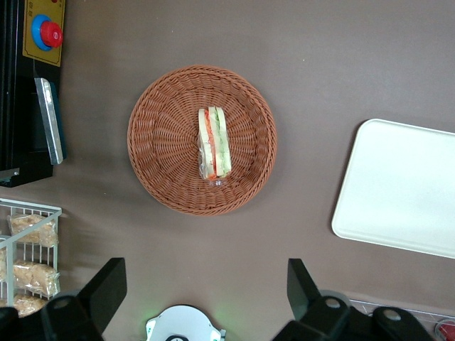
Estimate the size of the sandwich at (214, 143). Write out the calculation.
Real span ≈ 13.9 cm
Opposite edges: (213, 106), (216, 179)
Apparent span = √((216 - 213)² + (179 - 106)²) = 73 px
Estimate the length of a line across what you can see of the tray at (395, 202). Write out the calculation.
Real span ≈ 26.4 cm
Opposite edges: (392, 246), (414, 126)
Apparent span = √((414 - 392)² + (246 - 126)²) = 122 px
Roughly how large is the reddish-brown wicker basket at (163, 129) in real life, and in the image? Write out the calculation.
Real span ≈ 29.0 cm
Opposite edges: (202, 65), (202, 214)
Apparent span = 214 - 65 = 149 px
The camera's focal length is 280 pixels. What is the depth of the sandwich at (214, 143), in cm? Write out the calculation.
Distance from the camera = focal length × real span / apparent span = 280 × 13.9 / 73 = 53.3 cm
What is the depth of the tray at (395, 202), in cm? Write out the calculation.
Distance from the camera = focal length × real span / apparent span = 280 × 26.4 / 122 = 60.6 cm
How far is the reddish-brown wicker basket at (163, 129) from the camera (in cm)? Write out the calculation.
Distance from the camera = focal length × real span / apparent span = 280 × 29.0 / 149 = 54.5 cm
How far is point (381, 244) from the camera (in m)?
0.613
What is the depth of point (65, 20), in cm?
54.7
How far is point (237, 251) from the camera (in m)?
0.638
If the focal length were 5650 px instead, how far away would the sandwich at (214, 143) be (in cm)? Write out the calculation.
Distance from the camera = focal length × real span / apparent span = 5650 × 13.9 / 73 = 1075.8 cm
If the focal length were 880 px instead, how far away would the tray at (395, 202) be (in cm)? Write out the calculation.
Distance from the camera = focal length × real span / apparent span = 880 × 26.4 / 122 = 190.4 cm
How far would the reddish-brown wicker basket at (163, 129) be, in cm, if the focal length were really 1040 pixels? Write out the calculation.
Distance from the camera = focal length × real span / apparent span = 1040 × 29.0 / 149 = 202.4 cm
